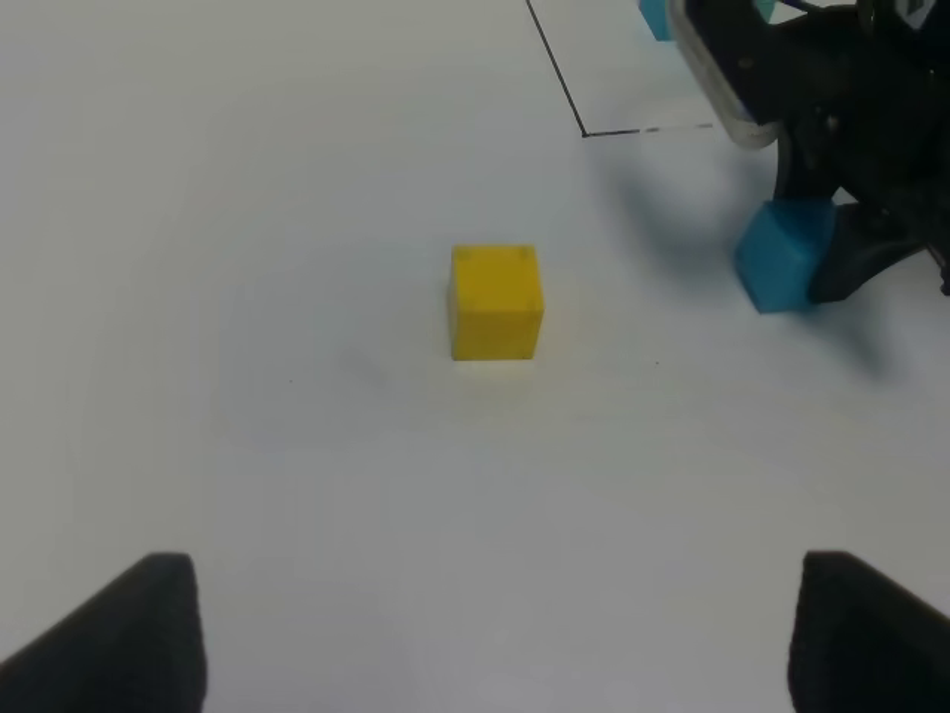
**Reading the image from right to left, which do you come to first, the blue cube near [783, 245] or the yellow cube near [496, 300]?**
The blue cube.

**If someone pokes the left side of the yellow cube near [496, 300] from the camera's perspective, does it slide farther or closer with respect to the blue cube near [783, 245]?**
Closer.

